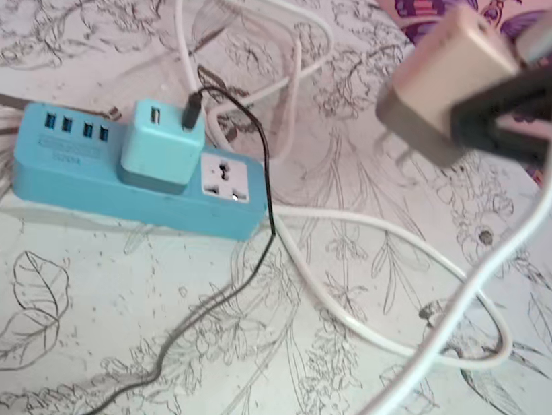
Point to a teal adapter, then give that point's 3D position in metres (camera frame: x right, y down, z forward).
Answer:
(163,143), at (-0.062, -0.032, 0.247)

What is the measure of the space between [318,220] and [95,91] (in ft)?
0.644

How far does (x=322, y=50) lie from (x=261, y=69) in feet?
0.349

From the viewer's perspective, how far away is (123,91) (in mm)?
354

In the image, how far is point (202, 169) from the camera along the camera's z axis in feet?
0.997

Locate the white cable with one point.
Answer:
[487,262]

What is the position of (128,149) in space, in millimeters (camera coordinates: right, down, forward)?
(-83, -29, 250)

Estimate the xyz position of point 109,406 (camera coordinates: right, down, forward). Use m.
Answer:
(-0.087, 0.097, 0.226)

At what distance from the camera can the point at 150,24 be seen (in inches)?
16.37

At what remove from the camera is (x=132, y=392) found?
9.24 inches

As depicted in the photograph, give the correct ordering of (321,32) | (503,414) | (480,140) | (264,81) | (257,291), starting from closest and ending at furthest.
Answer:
(480,140) < (257,291) < (503,414) < (264,81) < (321,32)

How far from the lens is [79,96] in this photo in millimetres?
331

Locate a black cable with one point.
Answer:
(117, 394)

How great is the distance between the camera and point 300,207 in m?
0.365

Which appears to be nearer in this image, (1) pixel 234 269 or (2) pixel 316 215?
(1) pixel 234 269

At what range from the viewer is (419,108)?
0.591ft

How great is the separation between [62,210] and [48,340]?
7.9 centimetres

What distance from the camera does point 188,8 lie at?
1.500 feet

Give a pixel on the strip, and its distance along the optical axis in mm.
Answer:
(61,170), 254 mm

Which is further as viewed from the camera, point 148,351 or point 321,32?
point 321,32

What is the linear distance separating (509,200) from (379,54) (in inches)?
8.86
